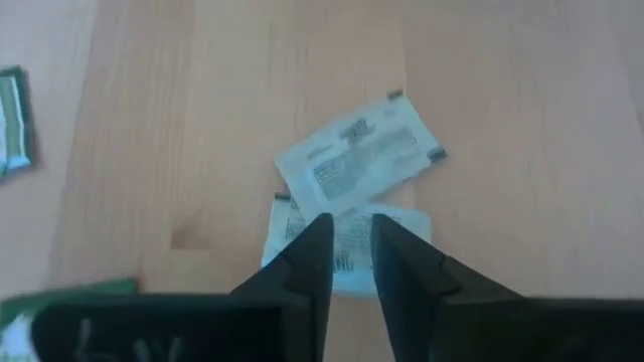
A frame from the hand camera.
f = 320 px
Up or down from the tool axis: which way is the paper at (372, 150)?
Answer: Up
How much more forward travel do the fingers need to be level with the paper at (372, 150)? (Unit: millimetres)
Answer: Approx. 32 millimetres
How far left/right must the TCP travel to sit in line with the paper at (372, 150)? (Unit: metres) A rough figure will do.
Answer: Right 0.01 metres
